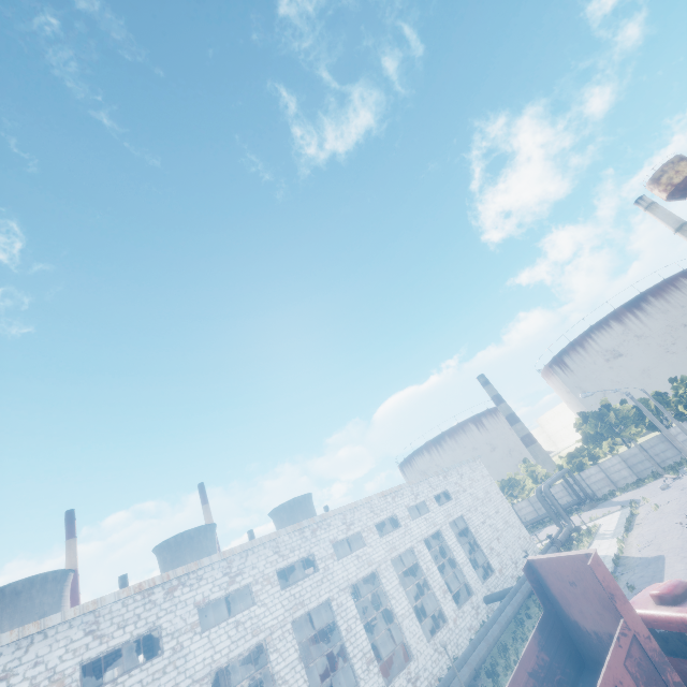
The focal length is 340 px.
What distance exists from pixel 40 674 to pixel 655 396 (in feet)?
224

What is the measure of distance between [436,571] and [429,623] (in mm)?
4120

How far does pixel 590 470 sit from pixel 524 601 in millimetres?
33821

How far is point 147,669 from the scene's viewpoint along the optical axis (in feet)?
46.2

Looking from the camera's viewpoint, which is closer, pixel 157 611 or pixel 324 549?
pixel 157 611

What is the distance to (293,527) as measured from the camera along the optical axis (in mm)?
21703

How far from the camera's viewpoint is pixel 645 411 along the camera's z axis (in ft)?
75.3

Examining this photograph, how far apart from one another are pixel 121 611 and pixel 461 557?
25.4 metres

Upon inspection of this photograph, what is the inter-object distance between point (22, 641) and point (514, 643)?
24783 millimetres

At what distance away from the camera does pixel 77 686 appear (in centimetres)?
1273

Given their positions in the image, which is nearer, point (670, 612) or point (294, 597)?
point (670, 612)

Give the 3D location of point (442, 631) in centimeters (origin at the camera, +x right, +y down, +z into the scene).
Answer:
(683, 1982, 2362)

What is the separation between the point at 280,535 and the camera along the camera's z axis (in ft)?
68.4

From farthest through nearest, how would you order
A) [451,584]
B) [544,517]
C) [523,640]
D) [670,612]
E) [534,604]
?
[544,517]
[451,584]
[534,604]
[523,640]
[670,612]

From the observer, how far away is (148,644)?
91.1 ft

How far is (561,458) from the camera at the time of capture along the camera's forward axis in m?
53.4

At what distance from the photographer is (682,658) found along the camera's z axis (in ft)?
28.0

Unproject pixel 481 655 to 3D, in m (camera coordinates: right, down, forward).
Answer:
(7.59, 17.16, 18.91)

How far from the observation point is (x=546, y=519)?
52281 millimetres

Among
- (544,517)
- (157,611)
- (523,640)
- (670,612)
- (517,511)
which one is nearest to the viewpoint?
(670,612)

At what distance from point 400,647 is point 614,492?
40037 millimetres

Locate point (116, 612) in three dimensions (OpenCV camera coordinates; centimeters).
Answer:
(-966, 1144, 1462)
